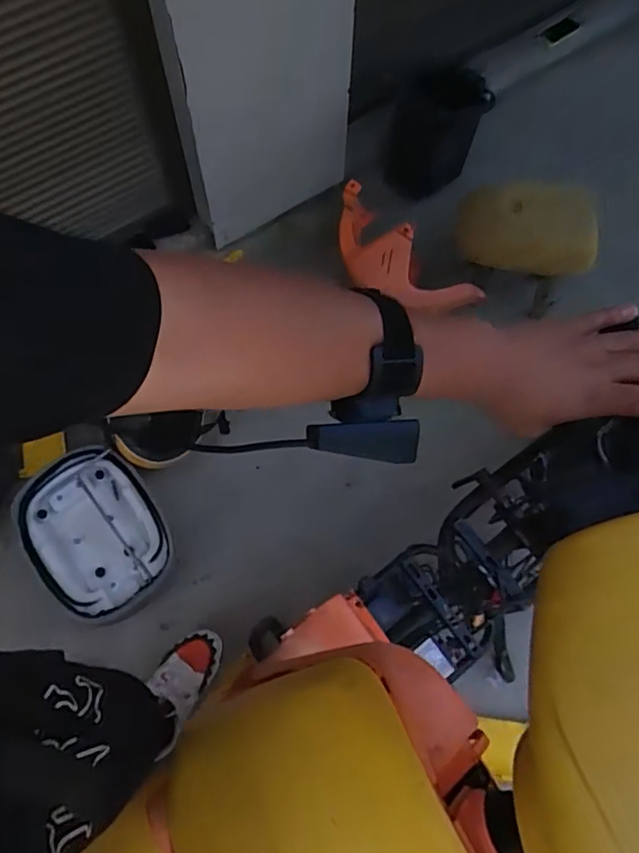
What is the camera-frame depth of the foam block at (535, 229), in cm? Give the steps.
Edge pixels: (457, 219), (598, 236)
Real size across the view ~ 35.0 cm
Apparent size = sqrt((598 - 457)**2 + (236 - 219)**2) = 142 px
Focal length ~ 590 px
Distance = focal length * real size / apparent size = 590 * 35.0 / 142 = 145.4 cm
